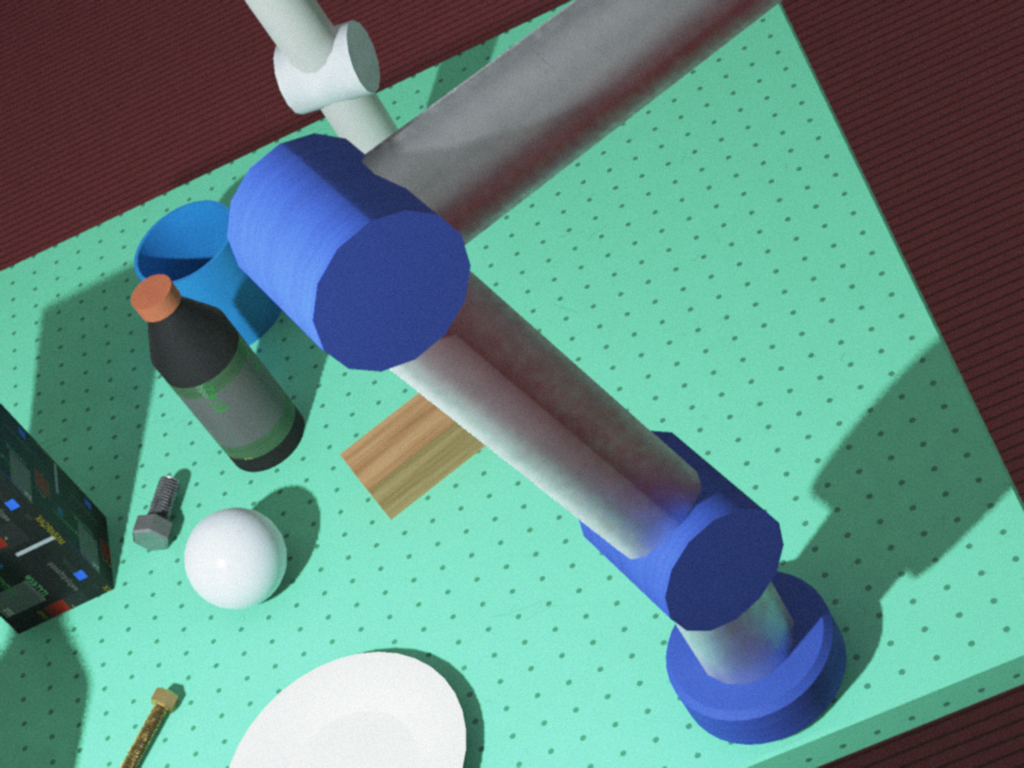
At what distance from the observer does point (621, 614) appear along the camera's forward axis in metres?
1.286

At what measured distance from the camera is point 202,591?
138.1 centimetres

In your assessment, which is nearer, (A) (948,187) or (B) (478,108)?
(B) (478,108)

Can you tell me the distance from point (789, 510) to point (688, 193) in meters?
0.299

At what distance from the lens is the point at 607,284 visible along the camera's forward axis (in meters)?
1.468

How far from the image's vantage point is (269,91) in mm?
2873

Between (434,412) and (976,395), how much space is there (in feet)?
2.748

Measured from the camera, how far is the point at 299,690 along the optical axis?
52.46 inches

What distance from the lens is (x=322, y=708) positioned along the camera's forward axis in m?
1.322

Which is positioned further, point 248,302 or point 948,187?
point 948,187

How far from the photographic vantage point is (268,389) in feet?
4.791

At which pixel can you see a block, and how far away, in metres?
(409,454), 1.392 metres

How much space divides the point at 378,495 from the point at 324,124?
16.95 inches

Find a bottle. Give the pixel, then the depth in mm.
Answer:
(218, 376), 1422 mm

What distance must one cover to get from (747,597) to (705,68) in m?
0.573

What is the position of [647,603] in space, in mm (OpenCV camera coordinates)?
(82, 132, 1283)

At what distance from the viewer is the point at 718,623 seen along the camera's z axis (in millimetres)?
1107

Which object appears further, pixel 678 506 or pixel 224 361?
pixel 224 361

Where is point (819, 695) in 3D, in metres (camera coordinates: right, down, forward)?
(0.169, 0.171, 1.173)
